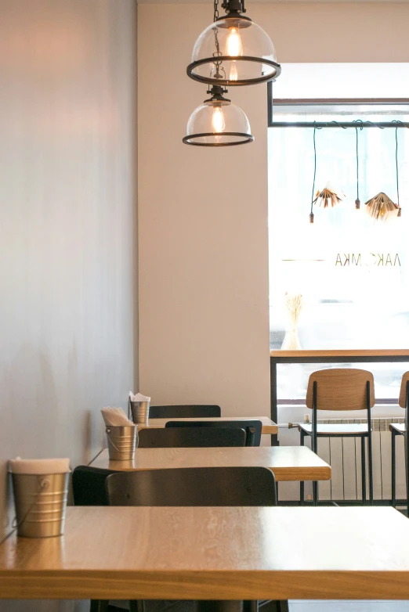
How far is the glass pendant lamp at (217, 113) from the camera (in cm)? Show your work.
Endpoints: (182, 139), (253, 139)
Physical size ≈ 28.3 cm
Size in the image = 253 - 182 = 71 px
Focal length ≈ 710 px
Distance = focal length · physical size / size in the image = 710 · 28.3 / 71 = 283.0 cm
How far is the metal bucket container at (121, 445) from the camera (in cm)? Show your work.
Endpoints: (121, 426), (121, 461)
Physical size ≈ 11.9 cm
Size in the image = 461 - 426 = 35 px
Distance = focal length · physical size / size in the image = 710 · 11.9 / 35 = 241.4 cm
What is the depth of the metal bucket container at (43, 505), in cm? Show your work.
Endpoints: (39, 475), (39, 538)
Physical size ≈ 11.9 cm
Size in the image = 538 - 475 = 63 px
Distance = focal length · physical size / size in the image = 710 · 11.9 / 63 = 134.1 cm
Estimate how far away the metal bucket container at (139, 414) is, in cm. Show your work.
Endpoints: (140, 401), (140, 425)
Physical size ≈ 11.8 cm
Size in the image = 425 - 401 = 24 px
Distance = focal length · physical size / size in the image = 710 · 11.8 / 24 = 349.1 cm
